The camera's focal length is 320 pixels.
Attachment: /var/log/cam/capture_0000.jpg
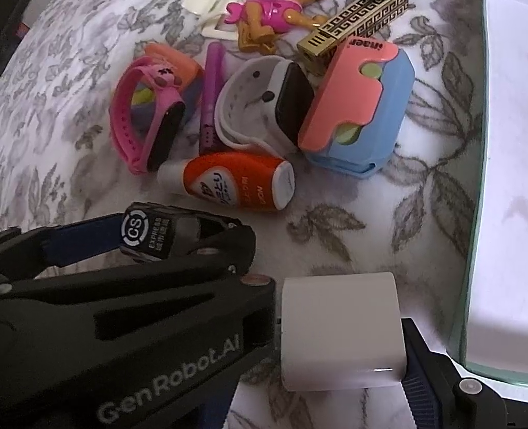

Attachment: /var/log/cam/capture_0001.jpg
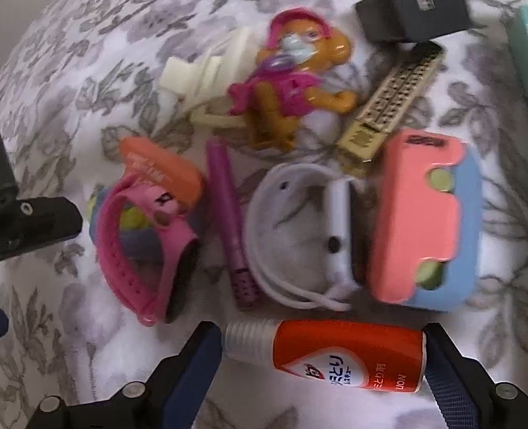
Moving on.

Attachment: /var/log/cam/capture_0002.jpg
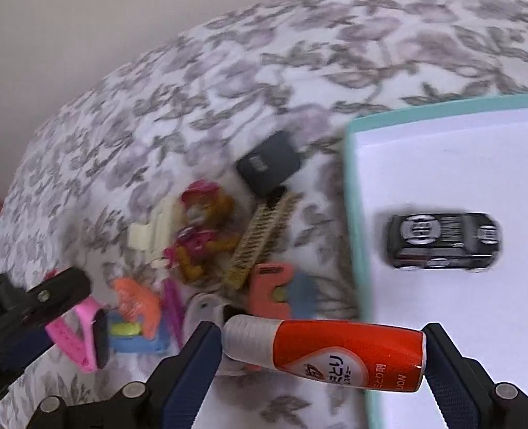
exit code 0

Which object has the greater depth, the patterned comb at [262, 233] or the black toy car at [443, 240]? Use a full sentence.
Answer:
Between the patterned comb at [262, 233] and the black toy car at [443, 240], the greater distance from the camera belongs to the patterned comb.
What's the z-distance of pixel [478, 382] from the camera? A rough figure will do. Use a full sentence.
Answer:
Pixel [478, 382] has a depth from the camera of 6 cm.
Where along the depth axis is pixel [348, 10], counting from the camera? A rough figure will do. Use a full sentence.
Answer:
The range from the camera to pixel [348, 10] is 31 cm.
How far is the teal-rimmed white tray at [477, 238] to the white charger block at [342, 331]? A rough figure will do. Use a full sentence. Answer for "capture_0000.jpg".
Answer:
The estimated distance from the white charger block at [342, 331] to the teal-rimmed white tray at [477, 238] is 6 cm.
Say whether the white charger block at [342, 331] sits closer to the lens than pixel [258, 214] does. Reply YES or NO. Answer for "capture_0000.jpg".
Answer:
YES
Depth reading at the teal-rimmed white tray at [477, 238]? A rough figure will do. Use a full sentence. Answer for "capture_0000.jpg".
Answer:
The distance between the lens and the teal-rimmed white tray at [477, 238] is 10 cm.
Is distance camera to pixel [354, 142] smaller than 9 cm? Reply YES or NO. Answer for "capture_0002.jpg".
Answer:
NO
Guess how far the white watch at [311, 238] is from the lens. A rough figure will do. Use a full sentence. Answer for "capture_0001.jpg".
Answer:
The z-distance from the camera to the white watch at [311, 238] is 13 cm.
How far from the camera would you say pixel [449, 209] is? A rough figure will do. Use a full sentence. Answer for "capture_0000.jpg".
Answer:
Relative to the camera, pixel [449, 209] sits at a depth of 12 cm.
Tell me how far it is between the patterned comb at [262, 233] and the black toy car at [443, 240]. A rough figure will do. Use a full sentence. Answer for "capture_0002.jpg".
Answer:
The real-world distance between the patterned comb at [262, 233] and the black toy car at [443, 240] is approximately 12 cm.
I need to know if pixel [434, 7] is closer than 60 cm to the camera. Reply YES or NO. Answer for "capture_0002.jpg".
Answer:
YES
